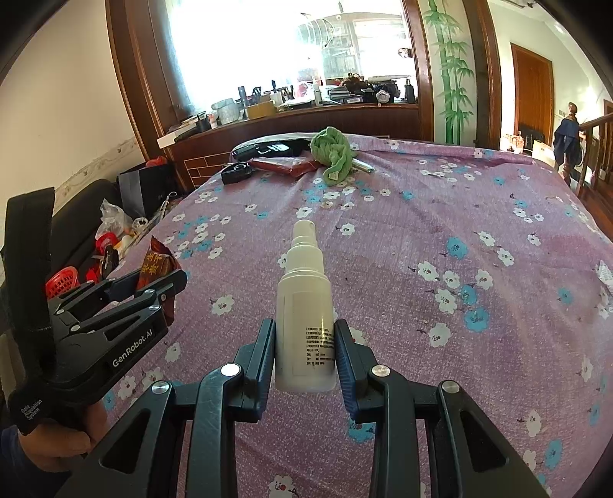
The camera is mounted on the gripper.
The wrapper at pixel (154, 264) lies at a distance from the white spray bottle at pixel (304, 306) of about one hundred thirty-nine millimetres.
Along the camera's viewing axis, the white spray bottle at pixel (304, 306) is one hundred ten millimetres out.
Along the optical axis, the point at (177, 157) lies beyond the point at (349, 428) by eight hundred ninety-eight millimetres.
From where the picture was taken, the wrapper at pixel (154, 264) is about one hundred sixty-nine millimetres away.
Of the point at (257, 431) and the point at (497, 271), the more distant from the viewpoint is the point at (497, 271).
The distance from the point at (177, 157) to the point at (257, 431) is one thousand two hundred eighty-one millimetres.
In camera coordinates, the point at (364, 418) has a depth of sixty-five millimetres.
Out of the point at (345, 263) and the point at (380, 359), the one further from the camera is the point at (345, 263).
